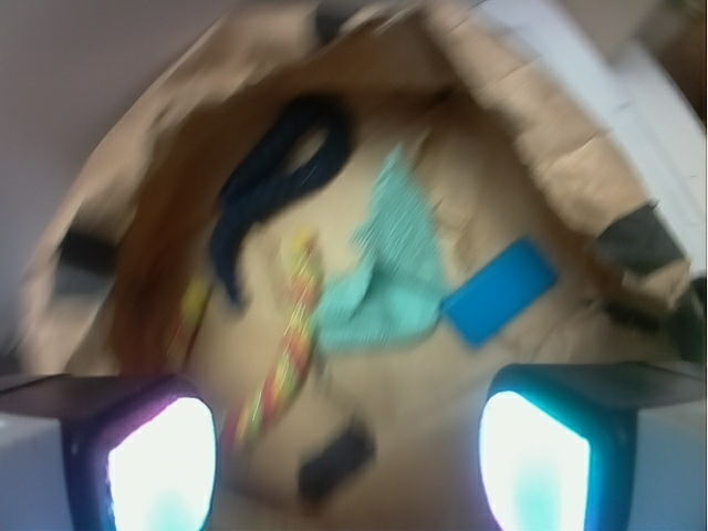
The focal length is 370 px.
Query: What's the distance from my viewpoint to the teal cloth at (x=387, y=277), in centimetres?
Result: 19.8cm
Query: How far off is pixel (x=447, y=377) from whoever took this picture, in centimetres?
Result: 19.3cm
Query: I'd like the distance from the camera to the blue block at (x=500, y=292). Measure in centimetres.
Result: 19.6cm
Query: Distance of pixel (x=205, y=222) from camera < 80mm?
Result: no
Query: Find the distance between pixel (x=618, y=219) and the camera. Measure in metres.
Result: 0.109m
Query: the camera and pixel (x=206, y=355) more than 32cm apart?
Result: no
